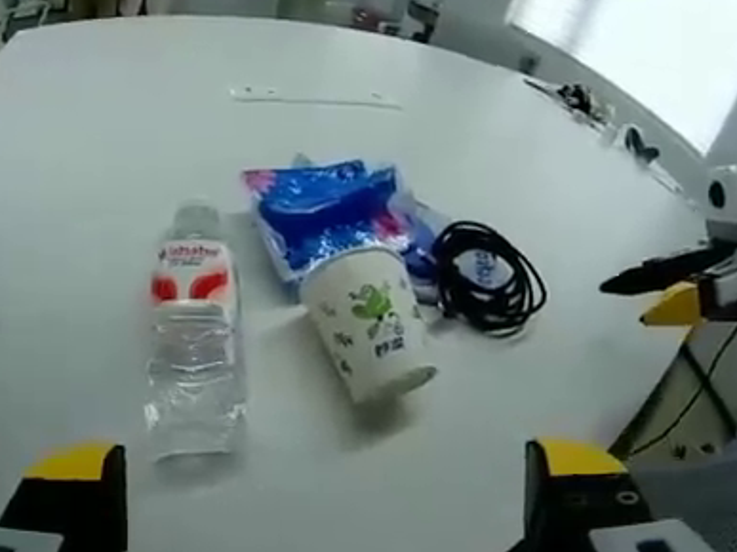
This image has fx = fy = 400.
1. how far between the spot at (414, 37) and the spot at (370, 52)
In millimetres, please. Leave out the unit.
2272
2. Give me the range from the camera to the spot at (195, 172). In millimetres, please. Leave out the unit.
354
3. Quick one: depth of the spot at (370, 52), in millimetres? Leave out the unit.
891
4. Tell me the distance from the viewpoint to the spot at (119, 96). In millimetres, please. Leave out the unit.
421
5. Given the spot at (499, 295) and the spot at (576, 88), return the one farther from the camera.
spot at (576, 88)
